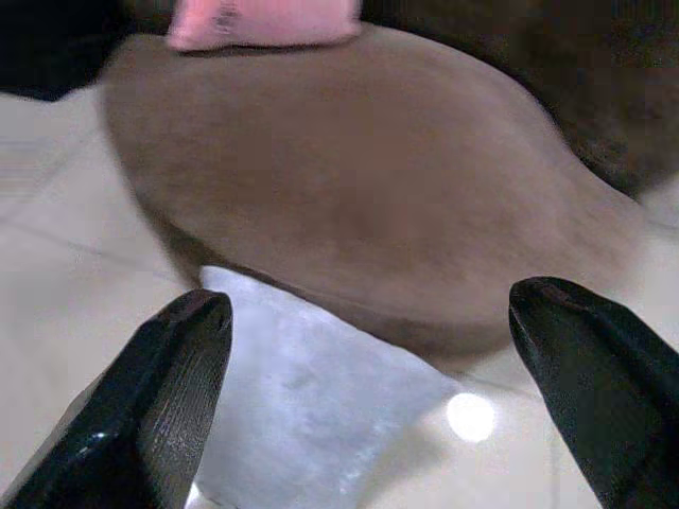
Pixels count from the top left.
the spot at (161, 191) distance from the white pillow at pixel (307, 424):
317mm
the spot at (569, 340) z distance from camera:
79mm
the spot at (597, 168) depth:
606mm
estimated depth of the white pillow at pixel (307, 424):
449mm
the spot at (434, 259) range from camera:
482mm
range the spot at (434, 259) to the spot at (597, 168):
316mm
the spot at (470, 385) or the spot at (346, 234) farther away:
the spot at (470, 385)
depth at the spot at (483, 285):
488mm
